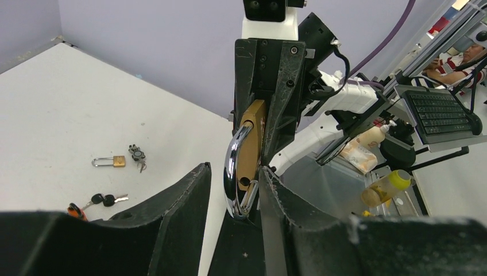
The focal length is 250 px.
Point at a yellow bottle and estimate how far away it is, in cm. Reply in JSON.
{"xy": [393, 183], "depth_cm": 81.7}
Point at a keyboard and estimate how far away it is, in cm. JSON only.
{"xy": [443, 126], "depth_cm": 66.3}
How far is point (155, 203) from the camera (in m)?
0.087
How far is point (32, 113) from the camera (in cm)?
62.6
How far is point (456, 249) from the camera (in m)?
0.030
